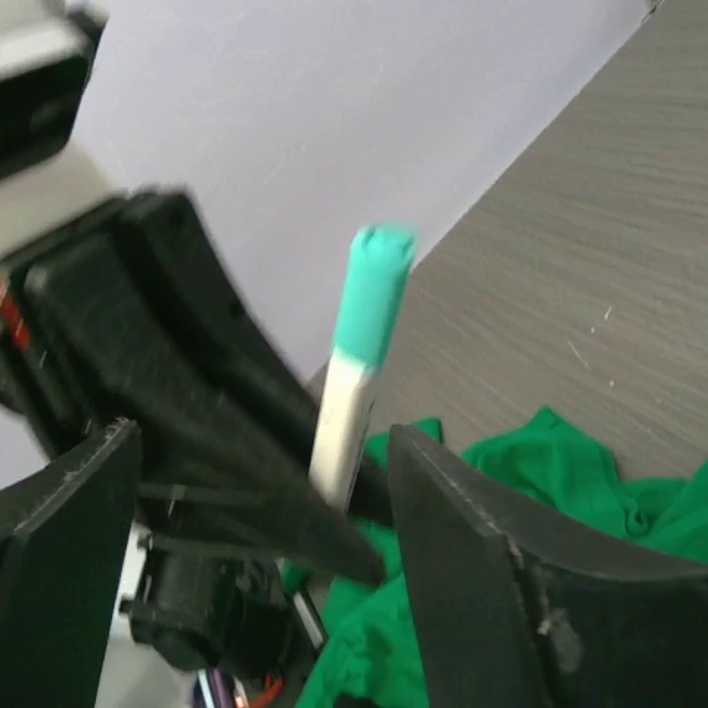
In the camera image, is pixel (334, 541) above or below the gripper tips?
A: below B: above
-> A
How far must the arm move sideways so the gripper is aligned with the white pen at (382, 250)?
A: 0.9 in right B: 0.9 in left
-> A
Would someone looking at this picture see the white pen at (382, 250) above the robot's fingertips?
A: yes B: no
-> A
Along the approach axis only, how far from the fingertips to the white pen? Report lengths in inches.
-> 0.5 in
